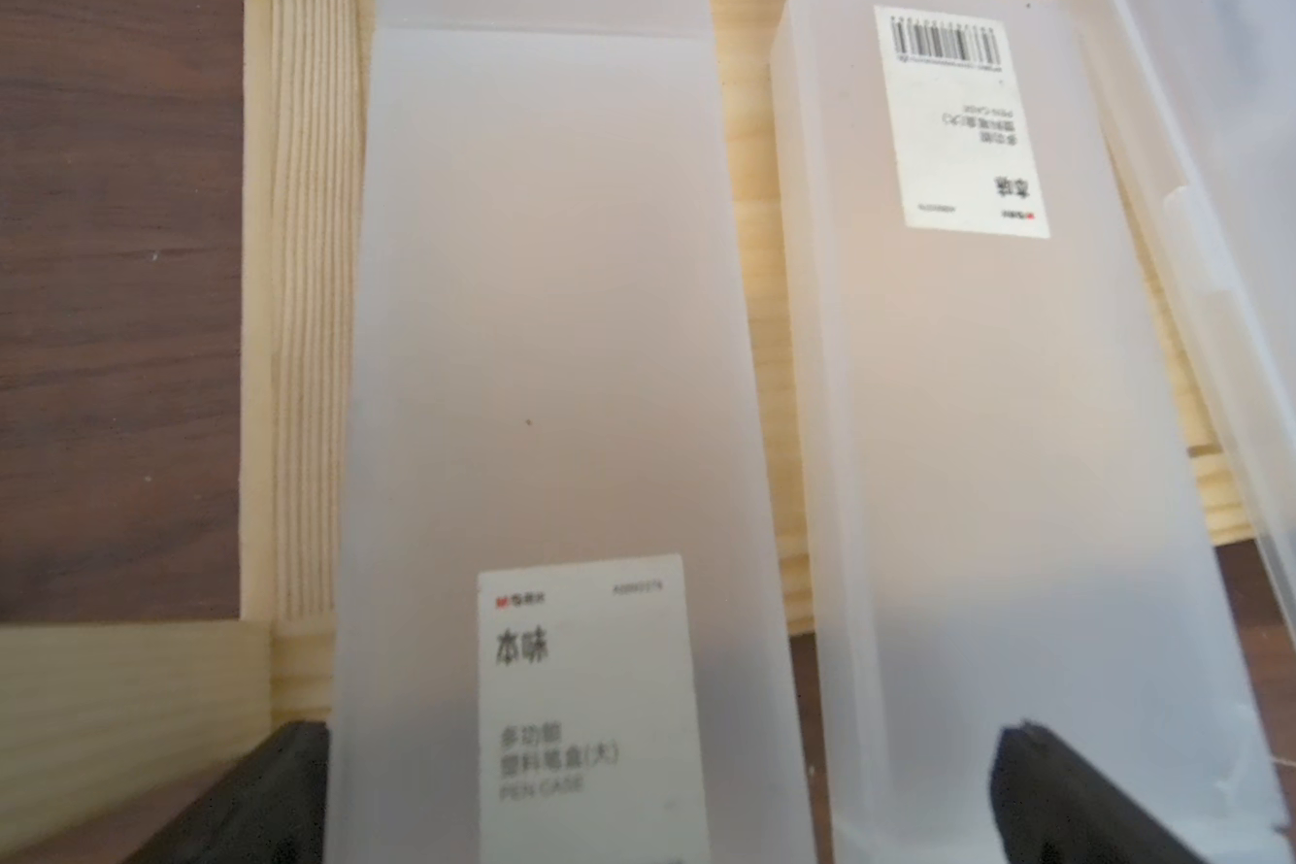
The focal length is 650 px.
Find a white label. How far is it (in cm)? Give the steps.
Pixel: (955, 105)
Edge pixels: (945, 14), (977, 232)
Span in pixels = sqrt((977 - 945)^2 + (232 - 14)^2) = 220 px
Physical span ≈ 5.3 cm
Distance = focal length * physical span / span in pixels = 650 * 5.3 / 220 = 15.7 cm
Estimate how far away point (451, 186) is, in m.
0.127
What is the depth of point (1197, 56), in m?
0.171
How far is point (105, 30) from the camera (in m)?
0.175
